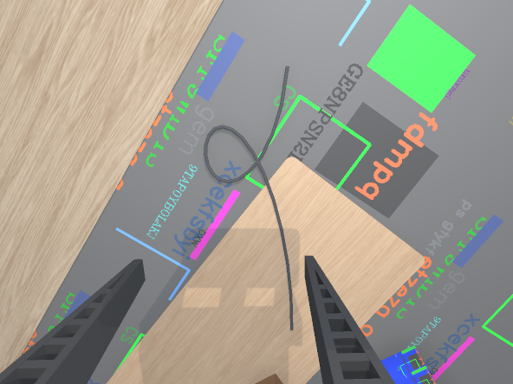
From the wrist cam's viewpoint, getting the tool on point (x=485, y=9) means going up.
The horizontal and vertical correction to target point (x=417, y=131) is 18.9 centimeters right and 2.6 centimeters up.
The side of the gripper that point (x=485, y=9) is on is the right.
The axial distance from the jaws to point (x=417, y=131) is 23.9 centimeters.
